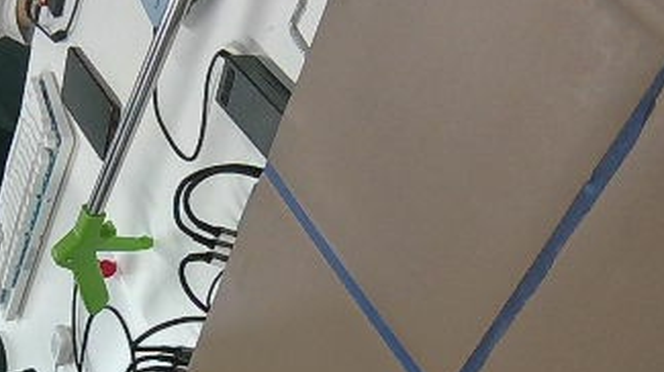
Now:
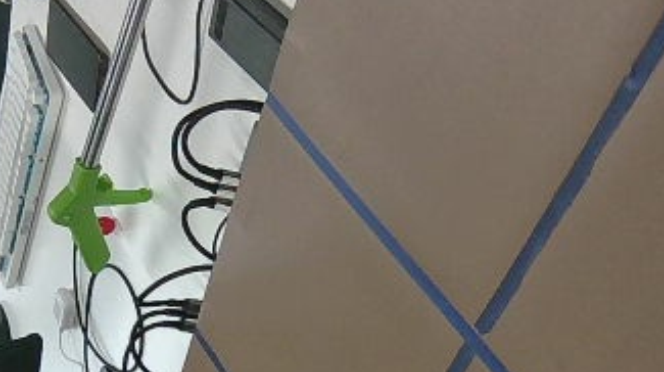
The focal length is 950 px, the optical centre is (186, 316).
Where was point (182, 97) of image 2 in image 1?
[188, 154]
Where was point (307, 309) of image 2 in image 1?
[291, 367]
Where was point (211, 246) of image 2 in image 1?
[205, 298]
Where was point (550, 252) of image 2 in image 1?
[513, 334]
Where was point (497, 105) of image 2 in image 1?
[472, 196]
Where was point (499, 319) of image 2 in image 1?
out of view
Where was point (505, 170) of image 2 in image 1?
[477, 256]
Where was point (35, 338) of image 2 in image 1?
out of view
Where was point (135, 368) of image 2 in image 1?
out of view
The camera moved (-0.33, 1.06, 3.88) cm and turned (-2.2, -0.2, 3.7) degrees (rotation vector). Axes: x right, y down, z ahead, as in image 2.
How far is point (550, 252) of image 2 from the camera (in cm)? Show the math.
Same point in image 1: (513, 334)
Lens distortion: small
With the camera's turn undone = (513, 334) rotated by (2.2, 0.2, -3.7) degrees = (516, 276)
Disparity in x = 516 - 550 = -34 px
Pixels from centre = 516 - 186 = 330 px
Depth = (focal length * move right - pixels from centre * move ahead) / disparity = (950 * (-0.33) - 330 * 3.88) / (-34) = (-313.5 - 1280.4) / (-34) = -1593.9 / (-34) = 46.9 cm
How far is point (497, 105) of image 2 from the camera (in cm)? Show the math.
Same point in image 1: (472, 196)
Lens distortion: small
With the camera's turn undone = (472, 196) rotated by (2.2, 0.2, -3.7) degrees = (468, 140)
Disparity in y = 140 - 105 = 35 px
Pixels from centre = 140 - 316 = -176 px
Depth = (focal length * move down - pixels from centre * move ahead) / disparity = (950 * 1.06 - (-176) * 3.88) / 35 = (1007 - (-682.88)) / 35 = 1689.88 / 35 = 48.3 cm
